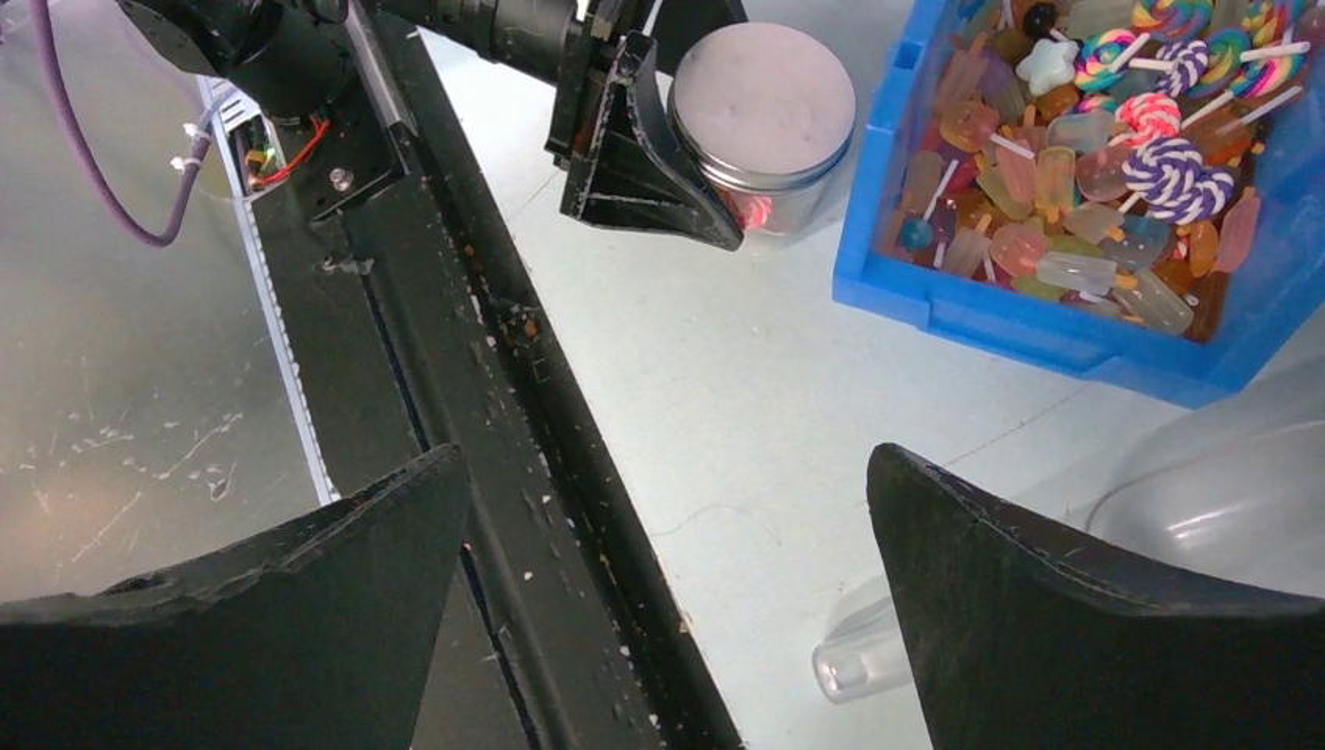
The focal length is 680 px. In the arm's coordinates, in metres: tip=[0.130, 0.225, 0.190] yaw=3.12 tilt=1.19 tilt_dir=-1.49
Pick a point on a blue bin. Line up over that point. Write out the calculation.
Blue bin: pixel (1055, 336)
Going straight down, the gripper lands at: (764, 523)
Gap right in the image ≈ 0.124 m
Gap up in the image ≈ 0.065 m
Image right, in the arm's axes = (cos(yaw), sin(yaw)) = (cos(3.12), sin(3.12)) = (-1.000, 0.022)
Image up, in the arm's axes = (-sin(yaw), cos(yaw)) = (-0.022, -1.000)
Move = gap right * image right + gap up * image up = 0.124 * (-1.000, 0.022) + 0.065 * (-0.022, -1.000) = (-0.125, -0.062) m
Target = tip + move = (0.130, 0.225) + (-0.125, -0.062) = (0.005, 0.163) m
Length of the move = sqrt((-0.125)^2 + (-0.062)^2) = 0.140 m
Already lined up (within 0.02 m)? 0.140 >= 0.02, so no
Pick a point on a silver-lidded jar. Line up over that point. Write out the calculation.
Silver-lidded jar: pixel (761, 108)
Going straight down, the gripper lands at: (764, 523)
Gap right in the image ≈ 0.017 m
Gap up in the image ≈ 0.168 m
Image right, in the arm's axes = (cos(yaw), sin(yaw)) = (cos(3.12), sin(3.12)) = (-1.000, 0.022)
Image up, in the arm's axes = (-sin(yaw), cos(yaw)) = (-0.022, -1.000)
Move = gap right * image right + gap up * image up = 0.017 * (-1.000, 0.022) + 0.168 * (-0.022, -1.000) = (-0.021, -0.168) m
Target = tip + move = (0.130, 0.225) + (-0.021, -0.168) = (0.109, 0.057) m
Length of the move = sqrt((-0.021)^2 + (-0.168)^2) = 0.169 m
Already lined up (within 0.02 m)? 0.169 >= 0.02, so no
